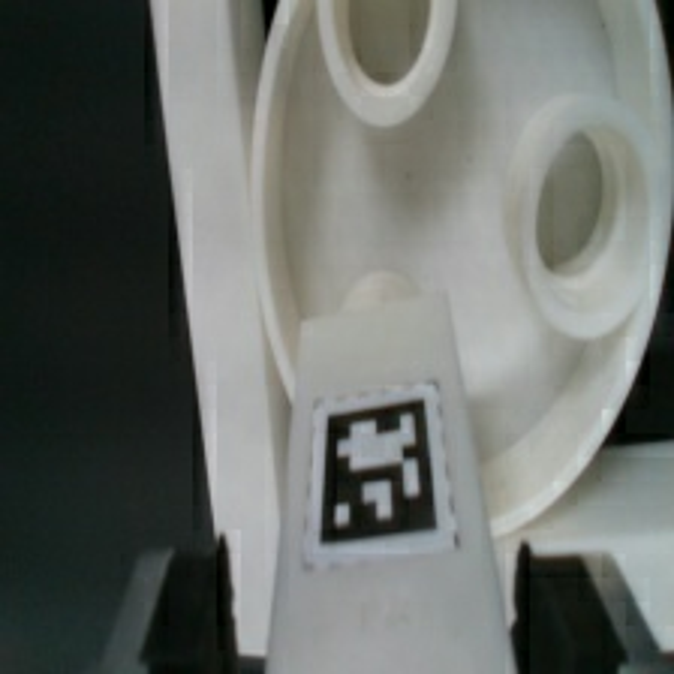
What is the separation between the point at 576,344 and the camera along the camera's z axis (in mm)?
134

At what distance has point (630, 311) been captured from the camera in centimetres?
11.4

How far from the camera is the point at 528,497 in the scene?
0.125 metres

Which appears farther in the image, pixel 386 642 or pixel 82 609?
pixel 82 609

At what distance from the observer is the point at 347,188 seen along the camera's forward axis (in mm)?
140

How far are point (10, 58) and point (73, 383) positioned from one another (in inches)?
2.56

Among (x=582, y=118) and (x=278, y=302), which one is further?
(x=278, y=302)

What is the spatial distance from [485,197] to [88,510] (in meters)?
0.157

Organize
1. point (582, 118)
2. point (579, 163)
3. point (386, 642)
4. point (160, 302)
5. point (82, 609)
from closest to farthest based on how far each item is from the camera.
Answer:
point (386, 642), point (582, 118), point (579, 163), point (160, 302), point (82, 609)

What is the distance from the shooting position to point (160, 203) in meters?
0.158

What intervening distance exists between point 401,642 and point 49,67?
155 mm

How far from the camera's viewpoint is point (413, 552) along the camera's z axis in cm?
7.7

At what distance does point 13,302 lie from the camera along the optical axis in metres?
0.172

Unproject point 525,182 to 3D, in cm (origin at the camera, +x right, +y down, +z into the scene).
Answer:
(4.4, -2.0, 11.5)

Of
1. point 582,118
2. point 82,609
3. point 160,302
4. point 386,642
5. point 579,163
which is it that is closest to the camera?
point 386,642

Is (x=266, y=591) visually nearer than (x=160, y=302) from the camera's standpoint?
Yes

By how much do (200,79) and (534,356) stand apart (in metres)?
0.102

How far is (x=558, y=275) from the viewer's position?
0.424 ft

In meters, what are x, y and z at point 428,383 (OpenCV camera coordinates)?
(0.018, 0.006, 0.097)

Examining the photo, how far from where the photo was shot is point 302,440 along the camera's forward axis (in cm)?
9.6

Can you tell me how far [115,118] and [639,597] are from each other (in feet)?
0.565

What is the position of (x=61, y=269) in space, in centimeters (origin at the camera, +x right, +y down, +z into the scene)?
(-9.8, -1.2, 16.7)

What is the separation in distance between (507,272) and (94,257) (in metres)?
0.135
